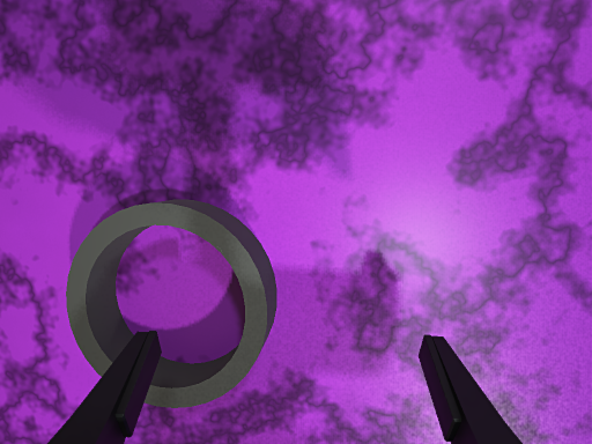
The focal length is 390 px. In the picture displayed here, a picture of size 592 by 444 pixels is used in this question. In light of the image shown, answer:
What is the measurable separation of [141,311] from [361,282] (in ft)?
0.376

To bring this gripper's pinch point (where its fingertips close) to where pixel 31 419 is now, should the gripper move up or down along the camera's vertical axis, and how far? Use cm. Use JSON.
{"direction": "down", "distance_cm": 7.4}

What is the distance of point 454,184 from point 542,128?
0.139 ft

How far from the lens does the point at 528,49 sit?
16.7 cm

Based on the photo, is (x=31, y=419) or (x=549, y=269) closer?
(x=549, y=269)

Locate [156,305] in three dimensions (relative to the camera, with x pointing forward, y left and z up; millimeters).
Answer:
(204, 72, -43)

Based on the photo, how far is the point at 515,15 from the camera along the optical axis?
16.6cm

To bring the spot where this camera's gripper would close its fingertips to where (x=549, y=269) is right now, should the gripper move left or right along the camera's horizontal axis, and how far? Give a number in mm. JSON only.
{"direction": "right", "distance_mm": 115}

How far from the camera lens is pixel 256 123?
186 mm

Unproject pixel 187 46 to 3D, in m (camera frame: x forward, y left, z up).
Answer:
(0.186, 0.051, 0.083)

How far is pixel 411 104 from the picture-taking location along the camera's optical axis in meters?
0.176

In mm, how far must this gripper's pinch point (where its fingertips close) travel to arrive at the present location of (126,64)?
155

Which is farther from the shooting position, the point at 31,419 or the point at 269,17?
the point at 31,419

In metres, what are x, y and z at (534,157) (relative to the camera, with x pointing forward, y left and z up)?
(0.172, -0.104, 0.028)

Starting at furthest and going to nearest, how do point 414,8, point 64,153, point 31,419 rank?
point 31,419, point 64,153, point 414,8

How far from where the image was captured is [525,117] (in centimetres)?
17.0

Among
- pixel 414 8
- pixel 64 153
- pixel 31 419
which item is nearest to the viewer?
pixel 414 8

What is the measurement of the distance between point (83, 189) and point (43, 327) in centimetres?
8.1

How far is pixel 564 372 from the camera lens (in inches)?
7.14

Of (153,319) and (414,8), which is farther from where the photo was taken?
(153,319)

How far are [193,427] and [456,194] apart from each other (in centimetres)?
17.9

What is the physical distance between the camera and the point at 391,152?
0.180 metres

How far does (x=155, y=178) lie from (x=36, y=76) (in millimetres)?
79

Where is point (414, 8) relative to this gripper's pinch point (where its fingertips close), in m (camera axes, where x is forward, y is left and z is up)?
(0.050, -0.053, 0.130)

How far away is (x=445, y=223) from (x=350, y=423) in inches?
4.33

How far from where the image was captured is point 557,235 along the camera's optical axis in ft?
0.572

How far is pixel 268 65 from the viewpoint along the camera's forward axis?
182 mm
